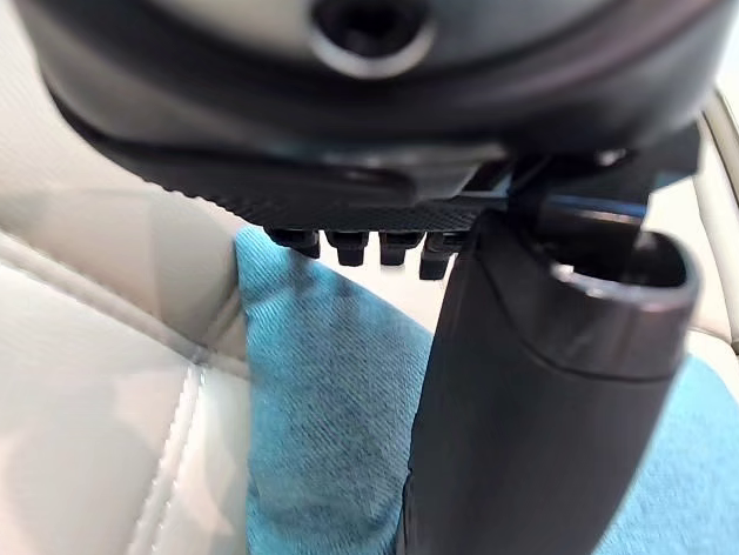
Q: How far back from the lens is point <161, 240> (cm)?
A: 12.5 cm
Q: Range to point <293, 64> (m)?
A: 0.042 m
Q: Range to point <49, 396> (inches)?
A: 3.8 in
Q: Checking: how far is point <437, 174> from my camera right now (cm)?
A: 5.4 cm
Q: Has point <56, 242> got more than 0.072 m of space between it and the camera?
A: yes
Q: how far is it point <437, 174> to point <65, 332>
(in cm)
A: 11.2 cm
